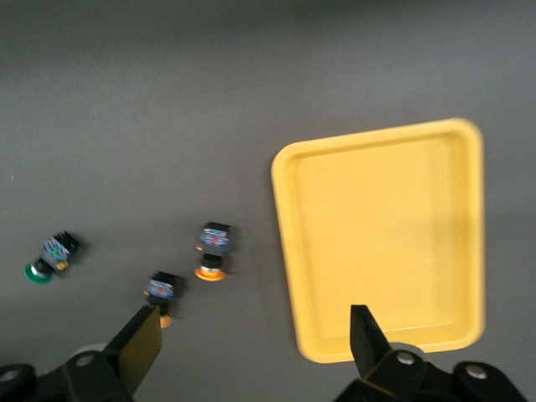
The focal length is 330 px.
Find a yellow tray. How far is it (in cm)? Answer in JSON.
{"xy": [380, 207], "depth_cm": 45.6}
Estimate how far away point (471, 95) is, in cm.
41.8
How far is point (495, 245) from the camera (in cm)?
46.5
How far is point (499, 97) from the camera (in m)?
0.417
